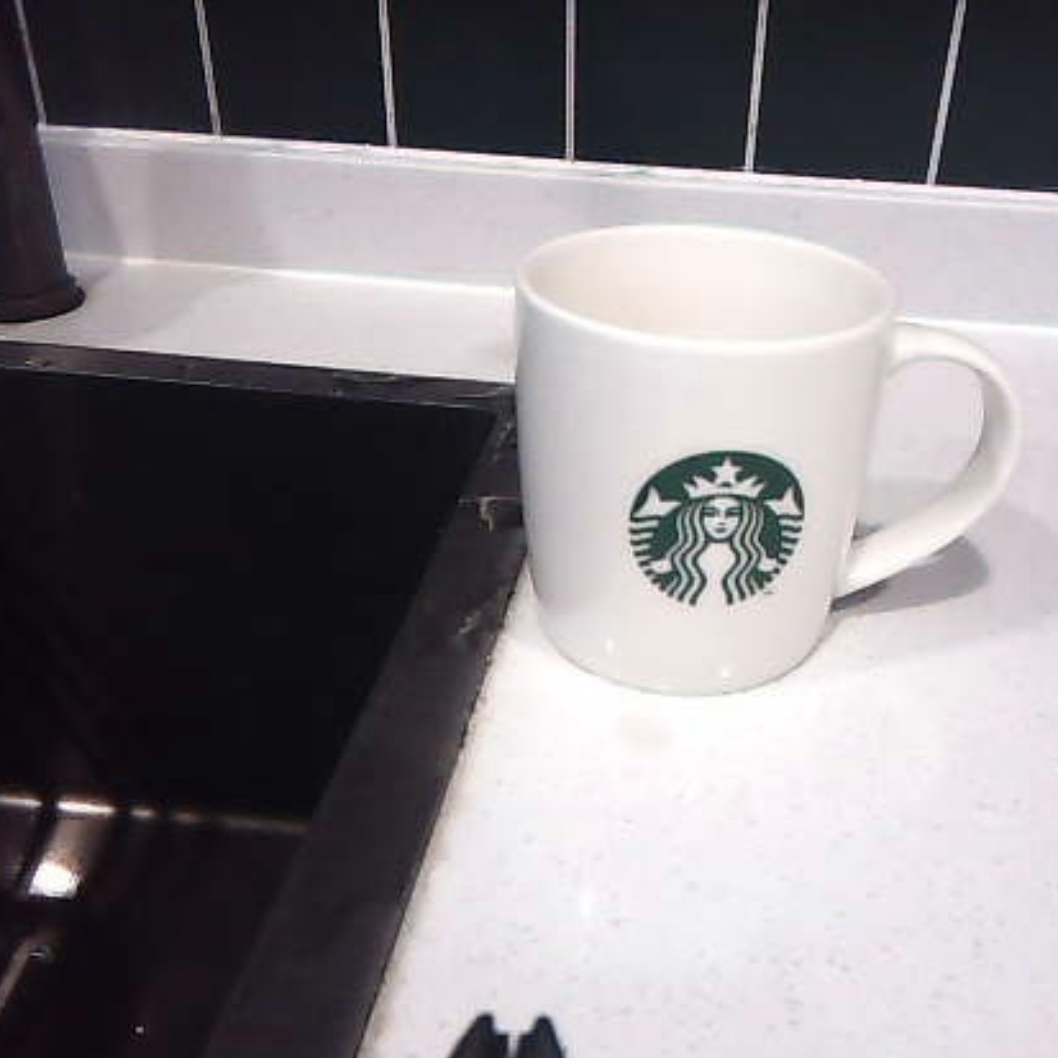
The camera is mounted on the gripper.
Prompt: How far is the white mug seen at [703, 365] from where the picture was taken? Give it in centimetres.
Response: ~23.3 cm

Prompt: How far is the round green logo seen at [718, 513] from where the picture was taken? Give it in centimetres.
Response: ~25.3 cm

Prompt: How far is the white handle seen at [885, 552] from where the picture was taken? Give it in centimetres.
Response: ~30.6 cm

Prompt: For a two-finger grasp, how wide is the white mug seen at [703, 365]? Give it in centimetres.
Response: ~12.3 cm

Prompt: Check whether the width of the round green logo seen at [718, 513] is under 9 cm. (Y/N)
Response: Y

